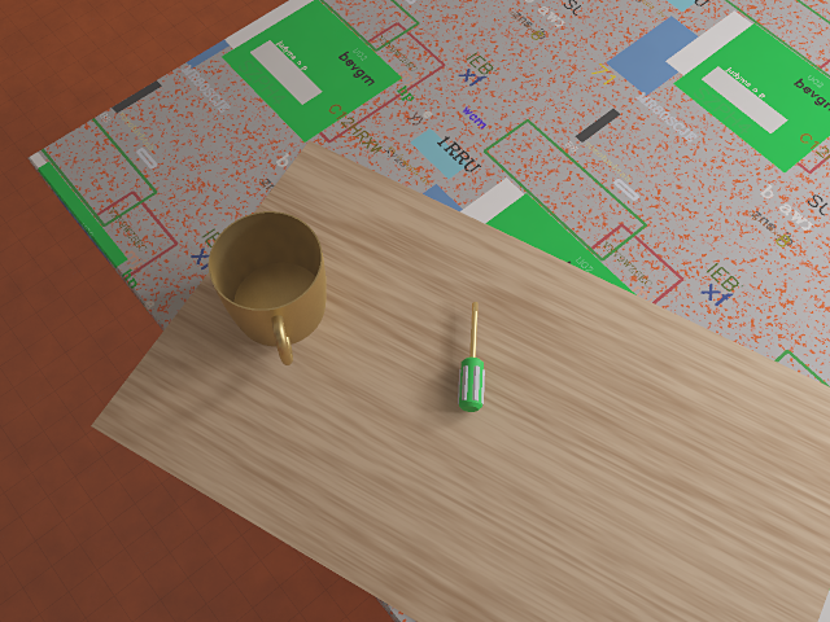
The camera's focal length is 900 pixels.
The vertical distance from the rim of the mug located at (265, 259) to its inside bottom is 3.2 inches.
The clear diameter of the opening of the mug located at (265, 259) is 3.8 inches.
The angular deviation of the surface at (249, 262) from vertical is 6 degrees.
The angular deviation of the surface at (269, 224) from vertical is 1 degree.
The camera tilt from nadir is 26 degrees.
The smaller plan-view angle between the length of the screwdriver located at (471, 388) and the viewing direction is 5 degrees.
